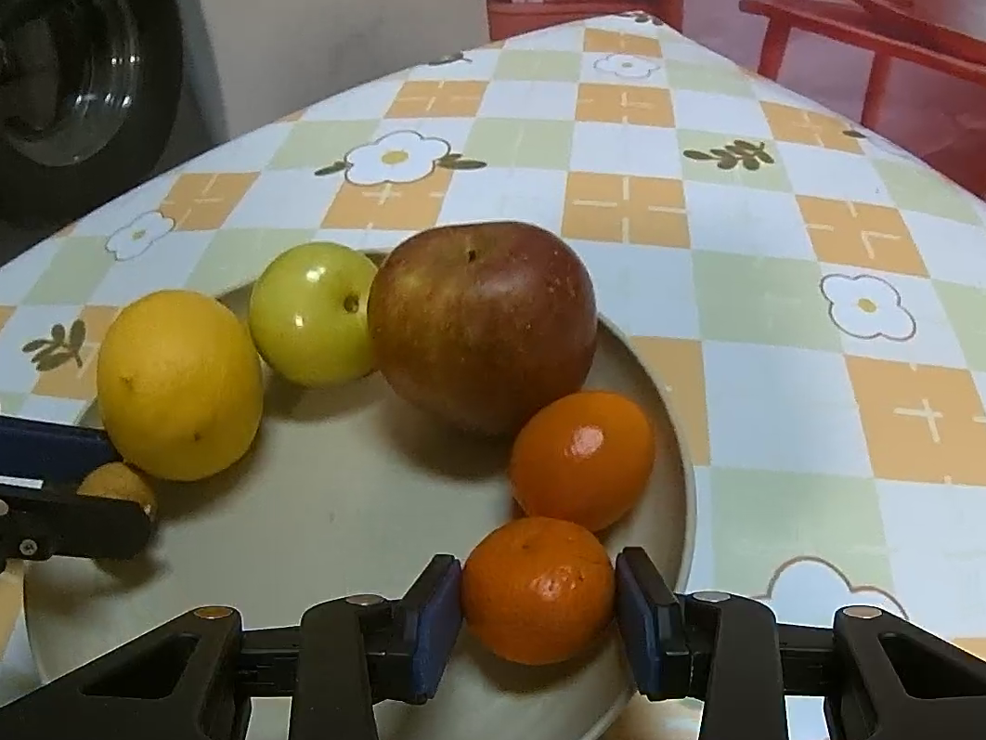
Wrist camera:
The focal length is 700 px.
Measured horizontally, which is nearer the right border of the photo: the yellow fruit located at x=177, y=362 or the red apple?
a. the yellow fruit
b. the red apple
b.
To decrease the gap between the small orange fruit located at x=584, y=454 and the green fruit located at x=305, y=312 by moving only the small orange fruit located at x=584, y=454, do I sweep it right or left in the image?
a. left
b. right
a.
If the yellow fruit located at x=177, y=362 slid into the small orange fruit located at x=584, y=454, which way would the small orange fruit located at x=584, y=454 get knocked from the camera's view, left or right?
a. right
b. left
a.
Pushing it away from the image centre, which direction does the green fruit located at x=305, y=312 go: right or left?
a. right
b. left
b.
